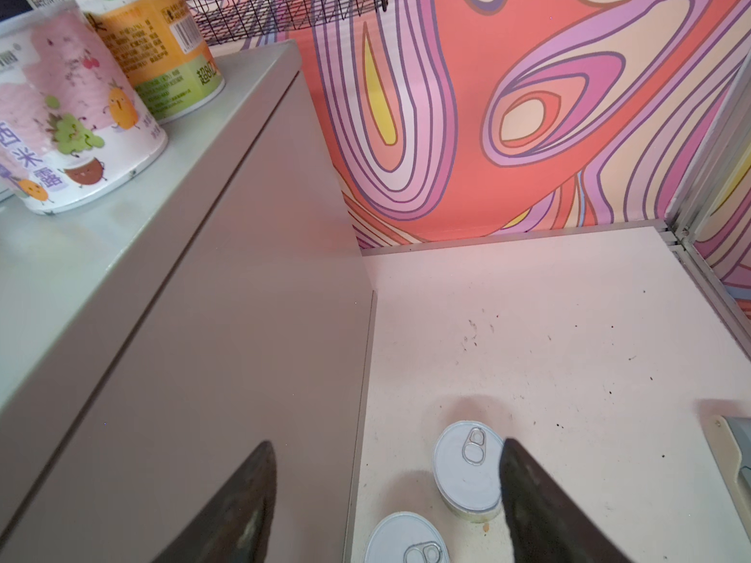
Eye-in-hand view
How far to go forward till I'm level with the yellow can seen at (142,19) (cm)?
The yellow can seen at (142,19) is 15.9 cm ahead.
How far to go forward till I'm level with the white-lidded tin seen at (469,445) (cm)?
The white-lidded tin seen at (469,445) is 15.2 cm ahead.
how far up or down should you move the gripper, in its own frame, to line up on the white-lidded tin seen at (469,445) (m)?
The up/down move of the end effector in its own frame that lines it up with the white-lidded tin seen at (469,445) is 0.201 m down.
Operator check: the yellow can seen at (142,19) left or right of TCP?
The answer is left.
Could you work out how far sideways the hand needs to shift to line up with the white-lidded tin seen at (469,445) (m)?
I'd say 0.090 m right.
